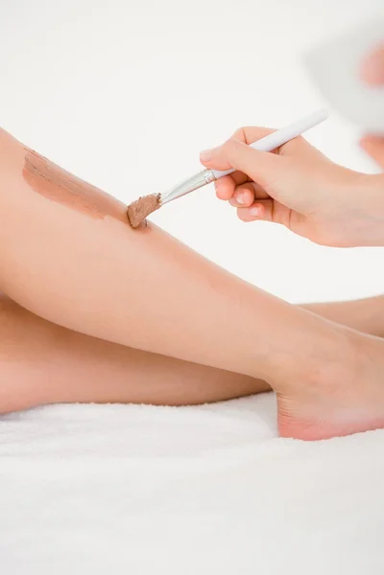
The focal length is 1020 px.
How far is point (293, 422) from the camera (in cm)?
76.8
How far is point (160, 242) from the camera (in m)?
0.727
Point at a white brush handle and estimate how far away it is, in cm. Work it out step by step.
Pixel: (282, 136)
Endpoints: (214, 174), (326, 111)
Size in the image = sqrt((326 - 214)^2 + (174 - 111)^2) = 129 px
Actual size: about 9.5 cm
Distance from the camera = focal length * actual size / size in the image = 1020 * 9.5 / 129 = 75.1 cm
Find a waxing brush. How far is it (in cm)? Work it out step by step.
Pixel: (215, 174)
Endpoints: (129, 217), (326, 113)
Size in the image = sqrt((326 - 129)^2 + (217 - 113)^2) = 223 px
Actual size: about 16.3 cm
Distance from the camera = focal length * actual size / size in the image = 1020 * 16.3 / 223 = 74.6 cm
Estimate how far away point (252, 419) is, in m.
0.799
